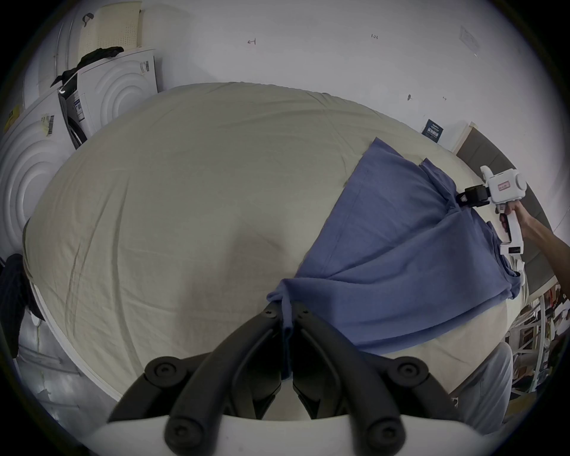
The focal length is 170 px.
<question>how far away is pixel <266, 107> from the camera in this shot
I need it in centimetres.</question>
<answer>37.6 centimetres.</answer>
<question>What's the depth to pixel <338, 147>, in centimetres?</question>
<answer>28.6 centimetres.</answer>
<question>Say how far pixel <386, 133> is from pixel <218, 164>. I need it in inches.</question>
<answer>20.1 inches.</answer>
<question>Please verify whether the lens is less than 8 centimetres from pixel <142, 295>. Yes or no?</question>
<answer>No.</answer>
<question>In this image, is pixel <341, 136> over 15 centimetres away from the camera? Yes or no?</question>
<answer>Yes.</answer>
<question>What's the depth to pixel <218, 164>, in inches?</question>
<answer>8.4 inches.</answer>
